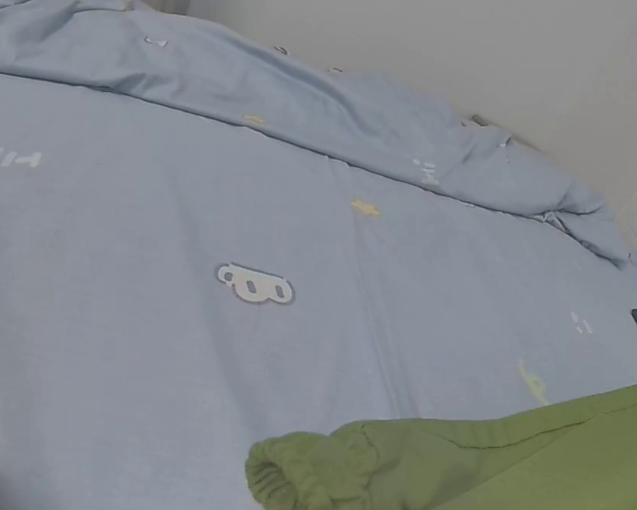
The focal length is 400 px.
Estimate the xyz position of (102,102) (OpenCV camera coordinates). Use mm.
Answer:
(-230, -171, 398)

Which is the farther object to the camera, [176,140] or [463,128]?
[463,128]

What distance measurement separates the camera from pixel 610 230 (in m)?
0.742

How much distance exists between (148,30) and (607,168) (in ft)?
4.710

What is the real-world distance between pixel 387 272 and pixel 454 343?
0.081m

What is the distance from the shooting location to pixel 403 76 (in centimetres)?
143.0

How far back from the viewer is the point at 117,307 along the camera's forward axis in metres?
0.201

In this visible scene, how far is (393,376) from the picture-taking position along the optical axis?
9.29 inches

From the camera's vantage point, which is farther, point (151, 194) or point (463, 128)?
point (463, 128)

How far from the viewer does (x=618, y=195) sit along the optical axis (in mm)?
1112

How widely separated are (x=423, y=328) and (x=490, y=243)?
0.254m

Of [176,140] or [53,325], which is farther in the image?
[176,140]

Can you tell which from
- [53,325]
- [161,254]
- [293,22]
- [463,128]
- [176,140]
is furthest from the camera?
[293,22]

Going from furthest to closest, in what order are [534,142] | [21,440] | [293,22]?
1. [534,142]
2. [293,22]
3. [21,440]

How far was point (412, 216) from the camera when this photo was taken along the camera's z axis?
0.448m

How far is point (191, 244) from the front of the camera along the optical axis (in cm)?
26.5

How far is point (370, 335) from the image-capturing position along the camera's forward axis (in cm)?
25.9

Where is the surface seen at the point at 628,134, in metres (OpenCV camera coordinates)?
(1.063, -0.471, 1.158)

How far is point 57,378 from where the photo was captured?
156 millimetres

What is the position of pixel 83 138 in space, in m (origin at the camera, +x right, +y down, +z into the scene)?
(-0.207, -0.110, 0.327)

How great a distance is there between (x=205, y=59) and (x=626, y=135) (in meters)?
1.400

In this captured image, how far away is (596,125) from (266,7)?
1277mm

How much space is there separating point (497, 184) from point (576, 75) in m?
1.307
